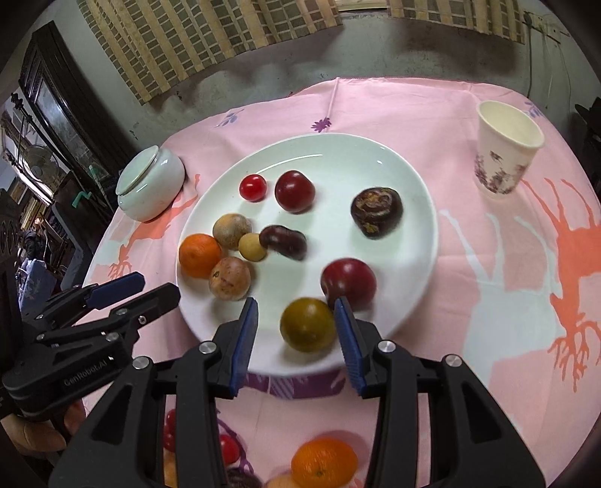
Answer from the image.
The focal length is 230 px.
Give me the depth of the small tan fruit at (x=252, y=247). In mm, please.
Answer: Approx. 208 millimeters.
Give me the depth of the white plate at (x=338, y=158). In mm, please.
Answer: Approx. 244 millimeters.
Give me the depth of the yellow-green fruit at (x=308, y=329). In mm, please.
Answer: Approx. 140 millimeters.
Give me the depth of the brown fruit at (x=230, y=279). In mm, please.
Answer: Approx. 184 millimeters.
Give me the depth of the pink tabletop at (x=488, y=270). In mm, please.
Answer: Approx. 145 millimeters.
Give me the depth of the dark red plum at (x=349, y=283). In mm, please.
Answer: Approx. 148 millimeters.
